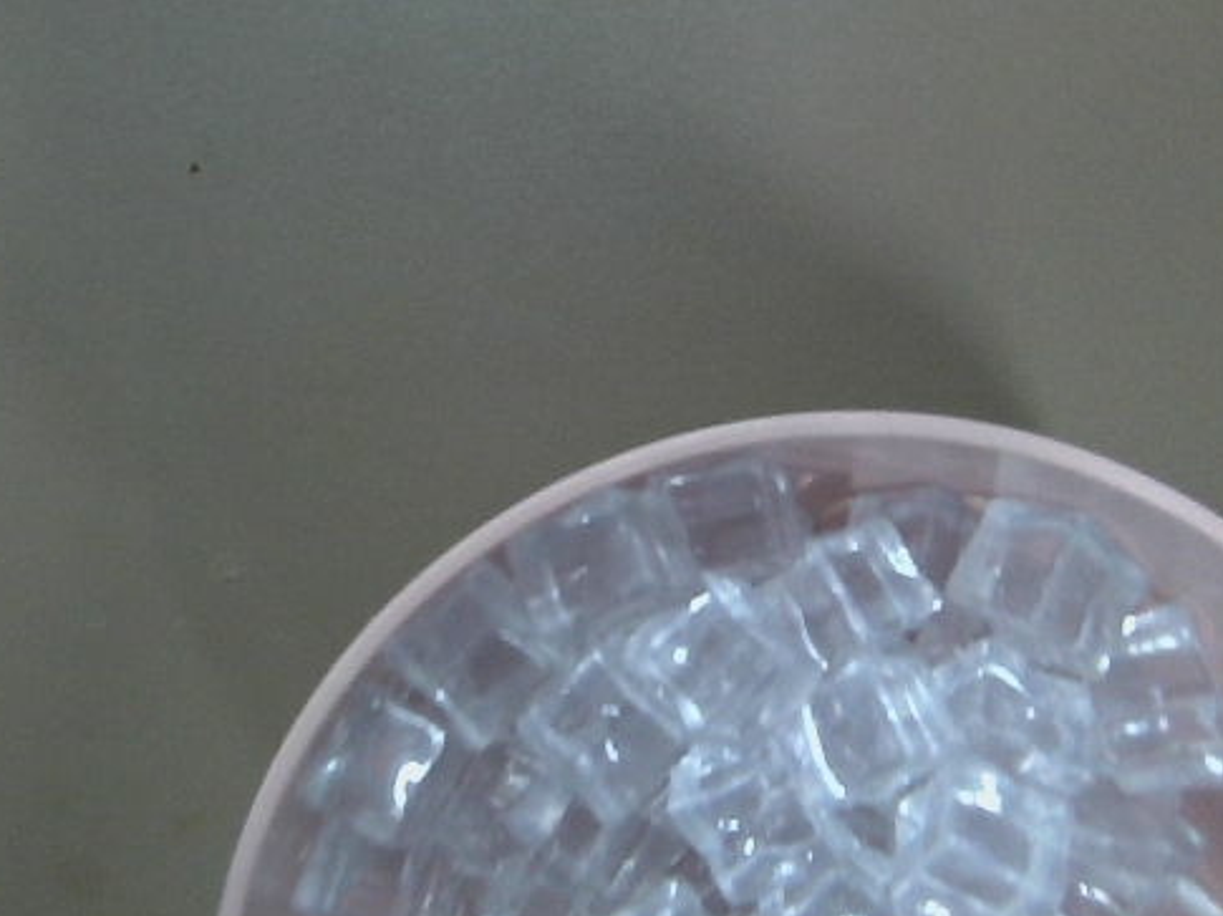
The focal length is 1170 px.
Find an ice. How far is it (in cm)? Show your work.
Pixel: (1040, 571)
Endpoints: (976, 532), (1112, 624)
Span in pixels = √((1112 - 976)² + (624 - 532)²) = 164 px
True span ≈ 2.7 cm
Depth = focal length · true span / span in pixels = 1170 · 2.7 / 164 = 19.3 cm
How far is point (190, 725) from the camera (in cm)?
27.8
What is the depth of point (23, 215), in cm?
27.0
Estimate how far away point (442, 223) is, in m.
0.269
